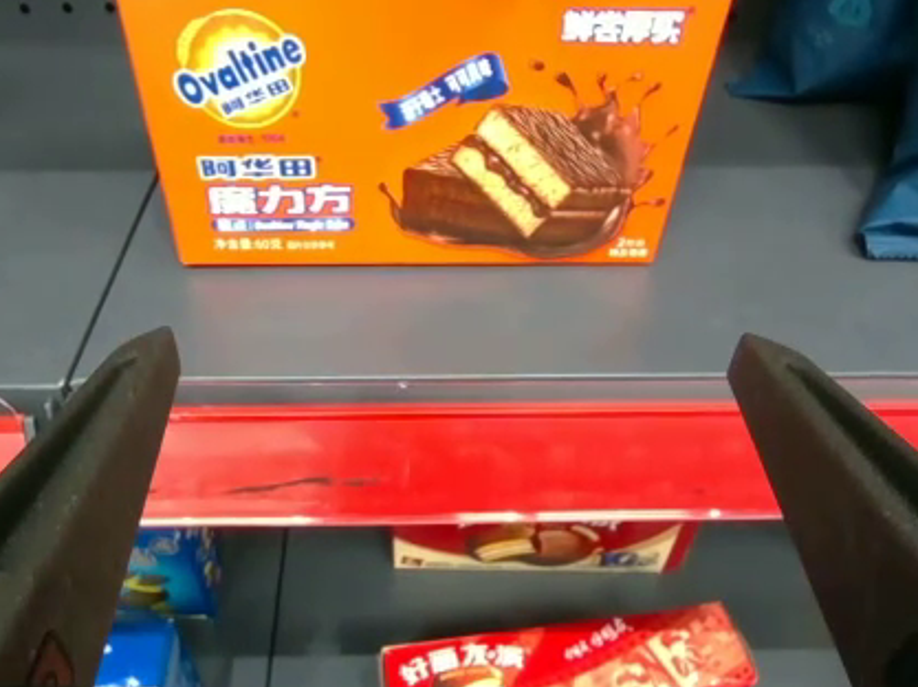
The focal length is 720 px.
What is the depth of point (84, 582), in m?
0.088
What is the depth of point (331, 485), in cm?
27.0
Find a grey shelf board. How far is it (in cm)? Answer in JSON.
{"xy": [760, 269], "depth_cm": 31.0}
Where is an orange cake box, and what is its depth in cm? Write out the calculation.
Position in the image: (434, 122)
Opposite edges: (148, 122), (694, 122)
Span in the image = 694 - 148 = 546 px
Real span ≈ 20.9 cm
Depth = focal length * real span / span in the image = 720 * 20.9 / 546 = 27.6 cm
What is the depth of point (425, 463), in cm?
26.6
